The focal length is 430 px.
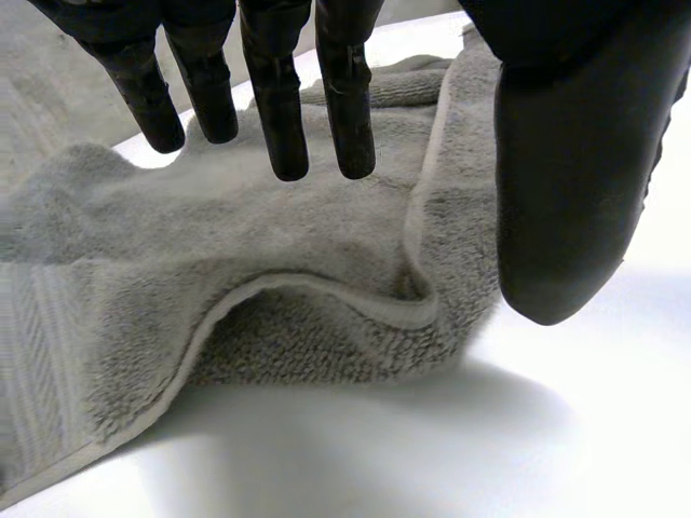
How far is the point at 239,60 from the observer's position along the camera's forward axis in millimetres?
776

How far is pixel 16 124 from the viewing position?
0.57 meters

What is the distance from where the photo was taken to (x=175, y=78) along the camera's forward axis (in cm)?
70.3

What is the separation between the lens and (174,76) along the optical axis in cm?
70.1

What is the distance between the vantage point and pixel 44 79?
0.58m

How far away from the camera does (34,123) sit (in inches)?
22.89

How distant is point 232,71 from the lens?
30.45 inches

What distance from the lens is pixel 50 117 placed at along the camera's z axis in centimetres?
59.3

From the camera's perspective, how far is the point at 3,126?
55.9 cm

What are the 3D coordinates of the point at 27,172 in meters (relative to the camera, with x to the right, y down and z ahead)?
(-0.445, -0.127, 0.586)

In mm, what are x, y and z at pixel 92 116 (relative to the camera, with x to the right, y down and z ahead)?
(-381, -220, 629)
